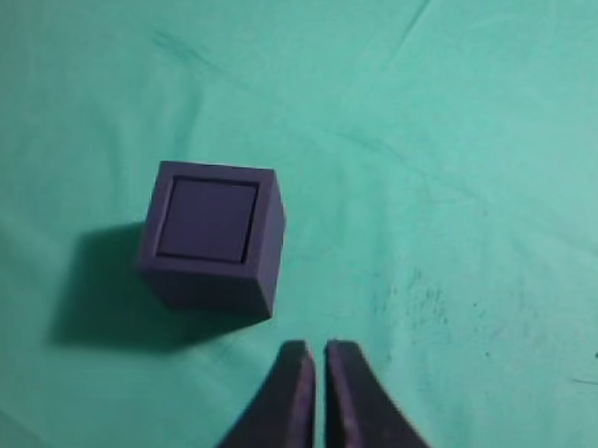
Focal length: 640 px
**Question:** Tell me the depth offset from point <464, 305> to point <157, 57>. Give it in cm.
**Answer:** approx. 13.2 cm

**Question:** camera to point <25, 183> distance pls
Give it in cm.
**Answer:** approx. 55.7 cm

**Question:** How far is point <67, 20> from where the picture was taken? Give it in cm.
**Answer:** approx. 63.8 cm

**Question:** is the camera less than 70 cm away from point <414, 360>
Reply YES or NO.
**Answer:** YES

